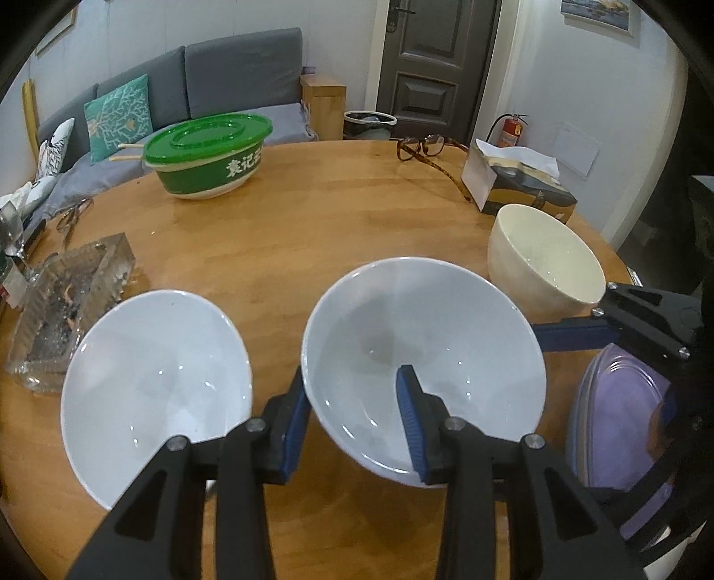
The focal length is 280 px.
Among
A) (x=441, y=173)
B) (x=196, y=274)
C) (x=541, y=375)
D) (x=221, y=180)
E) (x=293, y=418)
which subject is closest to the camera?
(x=293, y=418)

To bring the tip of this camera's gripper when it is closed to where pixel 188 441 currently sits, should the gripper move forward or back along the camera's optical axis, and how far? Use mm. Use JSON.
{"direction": "back", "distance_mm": 66}

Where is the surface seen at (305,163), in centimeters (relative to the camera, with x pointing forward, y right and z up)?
(36.0, -7.4, 20.2)

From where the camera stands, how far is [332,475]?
5.07 inches

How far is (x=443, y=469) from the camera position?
0.208 feet

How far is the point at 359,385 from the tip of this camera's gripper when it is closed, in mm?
22

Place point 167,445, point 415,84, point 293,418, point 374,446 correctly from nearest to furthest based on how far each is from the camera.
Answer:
point 167,445, point 293,418, point 374,446, point 415,84

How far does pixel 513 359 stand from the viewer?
127 millimetres

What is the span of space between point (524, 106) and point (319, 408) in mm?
2198

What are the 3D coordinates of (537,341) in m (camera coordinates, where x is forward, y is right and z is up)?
(0.120, 0.094, -0.020)

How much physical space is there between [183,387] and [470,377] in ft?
0.575

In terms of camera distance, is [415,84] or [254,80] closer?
[254,80]

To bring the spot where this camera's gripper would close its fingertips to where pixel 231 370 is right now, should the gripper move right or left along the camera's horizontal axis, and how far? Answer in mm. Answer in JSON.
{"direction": "left", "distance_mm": 59}

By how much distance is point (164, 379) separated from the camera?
13.6cm

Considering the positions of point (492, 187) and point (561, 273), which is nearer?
point (561, 273)

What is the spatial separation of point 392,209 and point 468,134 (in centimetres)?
212.4

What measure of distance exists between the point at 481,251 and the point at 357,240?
131mm

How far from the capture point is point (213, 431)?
130 millimetres

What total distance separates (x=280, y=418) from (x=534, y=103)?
2157mm

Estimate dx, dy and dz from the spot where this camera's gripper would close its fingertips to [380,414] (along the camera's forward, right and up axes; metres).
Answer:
(0.015, 0.014, -0.029)

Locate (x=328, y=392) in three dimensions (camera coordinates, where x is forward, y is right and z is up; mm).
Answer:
(124, -13, -43)

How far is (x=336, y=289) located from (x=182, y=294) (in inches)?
3.21

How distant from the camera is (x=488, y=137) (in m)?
1.597

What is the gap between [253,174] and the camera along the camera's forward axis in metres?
0.332

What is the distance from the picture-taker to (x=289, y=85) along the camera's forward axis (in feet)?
3.369

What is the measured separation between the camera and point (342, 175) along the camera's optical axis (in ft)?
1.116

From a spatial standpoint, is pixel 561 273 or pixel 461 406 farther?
pixel 561 273
